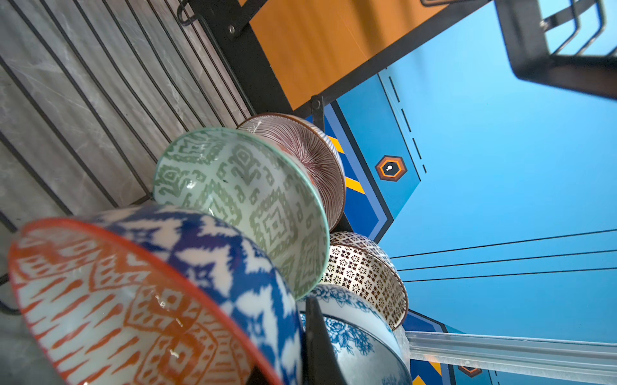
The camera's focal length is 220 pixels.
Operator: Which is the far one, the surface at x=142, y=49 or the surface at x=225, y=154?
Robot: The surface at x=142, y=49, I'd say.
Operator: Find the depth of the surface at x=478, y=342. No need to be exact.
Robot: The surface at x=478, y=342 sits about 47 cm away.
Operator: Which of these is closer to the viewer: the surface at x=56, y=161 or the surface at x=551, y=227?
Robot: That would be the surface at x=56, y=161.
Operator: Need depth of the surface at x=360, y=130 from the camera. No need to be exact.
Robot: Its depth is about 34 cm.
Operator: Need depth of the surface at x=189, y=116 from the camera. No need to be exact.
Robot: Close to 20 cm.
